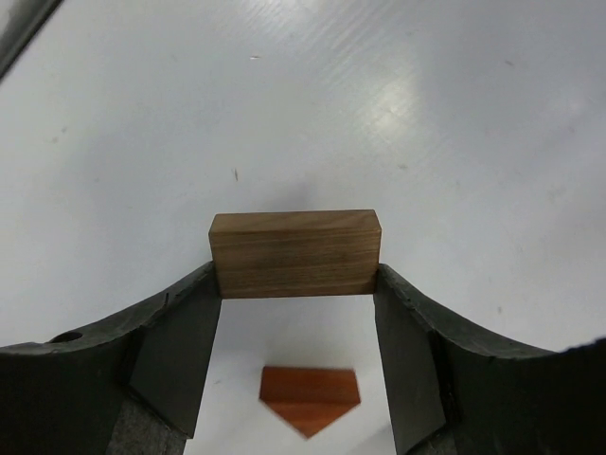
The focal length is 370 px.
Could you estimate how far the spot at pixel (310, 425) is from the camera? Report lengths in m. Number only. 0.217
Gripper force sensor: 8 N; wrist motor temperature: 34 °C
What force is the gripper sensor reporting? The gripper force sensor reports 8 N.
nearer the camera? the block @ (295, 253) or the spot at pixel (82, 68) block @ (295, 253)
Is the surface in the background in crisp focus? No, the background surface looks soft and slightly blurry.
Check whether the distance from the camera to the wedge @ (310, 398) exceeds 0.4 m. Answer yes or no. no
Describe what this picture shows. A dark two-fingered gripper holds a brown wooden block above a pale, scuffed surface, with a reddish-brown pointed piece lying below it.
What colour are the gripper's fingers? Black or dark grey
